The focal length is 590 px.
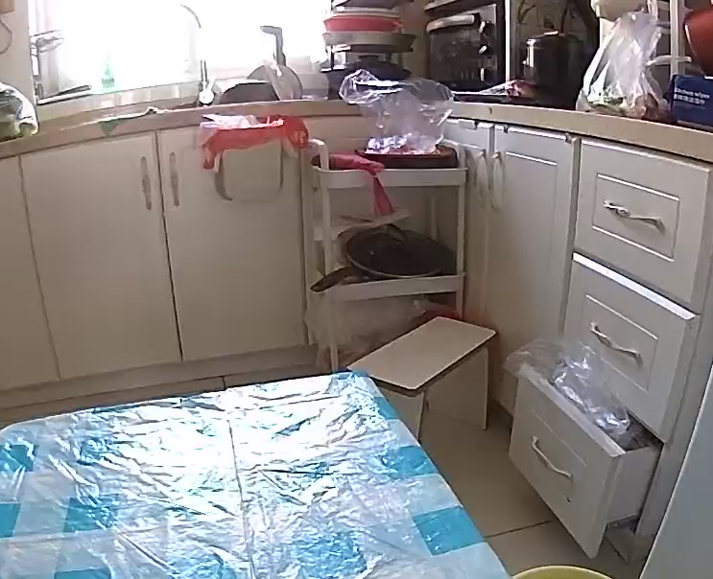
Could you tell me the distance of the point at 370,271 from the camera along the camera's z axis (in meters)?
1.502

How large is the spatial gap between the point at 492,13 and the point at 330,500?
147.1 cm

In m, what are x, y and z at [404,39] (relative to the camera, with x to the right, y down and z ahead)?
(0.155, -0.808, 1.775)

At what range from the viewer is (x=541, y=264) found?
1.185 meters

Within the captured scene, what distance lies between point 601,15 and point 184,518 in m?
1.247

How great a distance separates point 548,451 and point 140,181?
1.176m

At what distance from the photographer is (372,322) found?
4.938ft

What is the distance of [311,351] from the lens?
173.8 cm

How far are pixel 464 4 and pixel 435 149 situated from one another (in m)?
0.638

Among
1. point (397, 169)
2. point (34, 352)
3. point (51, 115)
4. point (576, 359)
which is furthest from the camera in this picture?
point (51, 115)

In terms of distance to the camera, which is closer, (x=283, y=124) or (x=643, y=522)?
(x=643, y=522)

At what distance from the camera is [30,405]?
1.544 m

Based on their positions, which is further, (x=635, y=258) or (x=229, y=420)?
(x=635, y=258)

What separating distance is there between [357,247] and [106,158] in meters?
0.703

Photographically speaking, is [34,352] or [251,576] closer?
[251,576]

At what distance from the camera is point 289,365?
1.721 m

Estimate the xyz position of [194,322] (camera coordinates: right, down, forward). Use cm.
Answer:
(-45.6, 8.4, 162.9)

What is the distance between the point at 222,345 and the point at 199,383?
13.3cm

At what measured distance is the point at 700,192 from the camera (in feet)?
2.425

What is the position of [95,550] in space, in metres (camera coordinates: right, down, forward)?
(-0.240, 0.229, 0.462)

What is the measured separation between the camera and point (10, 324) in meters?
1.474

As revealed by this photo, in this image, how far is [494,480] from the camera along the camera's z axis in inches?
48.29

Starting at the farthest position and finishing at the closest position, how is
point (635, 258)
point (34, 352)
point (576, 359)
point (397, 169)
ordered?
point (34, 352) → point (397, 169) → point (576, 359) → point (635, 258)
